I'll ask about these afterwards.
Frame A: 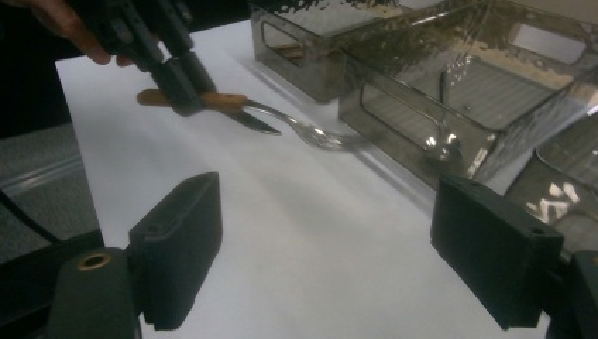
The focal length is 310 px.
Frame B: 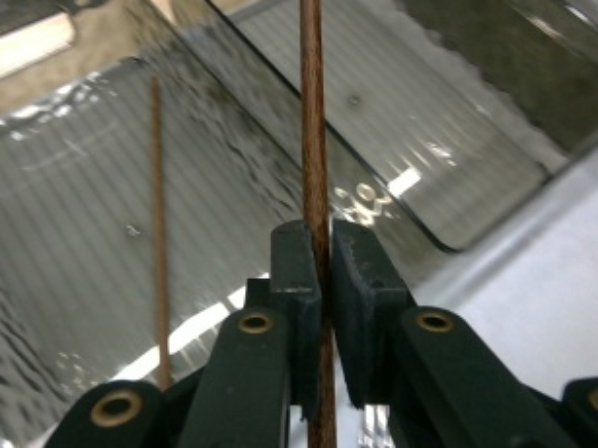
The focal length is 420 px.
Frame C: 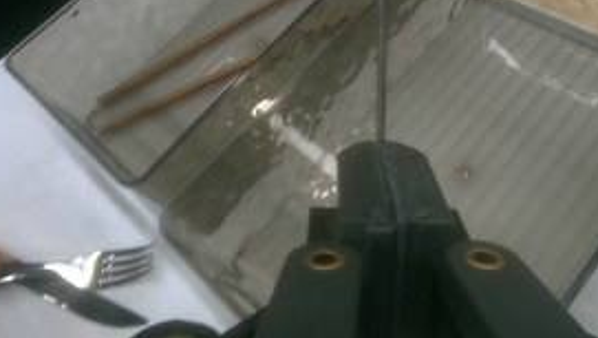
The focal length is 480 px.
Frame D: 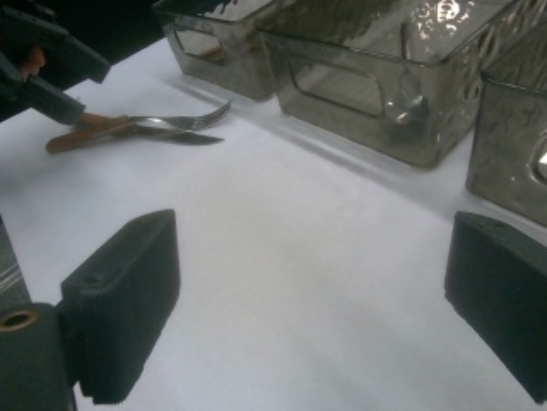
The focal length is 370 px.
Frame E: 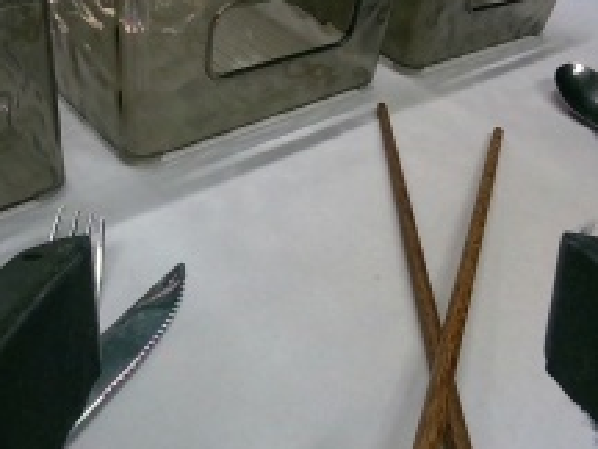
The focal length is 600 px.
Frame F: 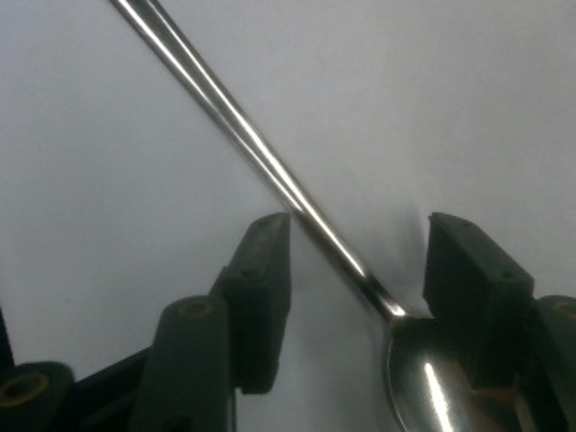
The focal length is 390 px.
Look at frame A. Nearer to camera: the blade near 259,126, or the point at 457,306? For the blade near 259,126 versus the point at 457,306, closer to the camera is the point at 457,306.
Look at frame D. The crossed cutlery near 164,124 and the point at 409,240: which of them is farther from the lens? Between the crossed cutlery near 164,124 and the point at 409,240, the object deeper in the scene is the crossed cutlery near 164,124.
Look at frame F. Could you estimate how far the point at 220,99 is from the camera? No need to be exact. The depth at the point at 220,99 is 111 millimeters.
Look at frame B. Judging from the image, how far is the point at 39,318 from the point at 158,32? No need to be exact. The straight-line distance between the point at 39,318 and the point at 158,32 is 178 millimeters.
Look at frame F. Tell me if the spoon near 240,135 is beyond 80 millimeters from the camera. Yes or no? yes
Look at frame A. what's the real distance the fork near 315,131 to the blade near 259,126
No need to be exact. The estimated distance from the blade near 259,126 to the fork near 315,131 is 58 millimeters.
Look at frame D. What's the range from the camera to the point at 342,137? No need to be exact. The camera sees the point at 342,137 at a depth of 289 millimeters.
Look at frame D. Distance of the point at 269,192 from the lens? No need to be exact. The camera is separated from the point at 269,192 by 267 millimeters.
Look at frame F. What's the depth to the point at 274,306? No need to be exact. The distance between the lens and the point at 274,306 is 72 millimeters.
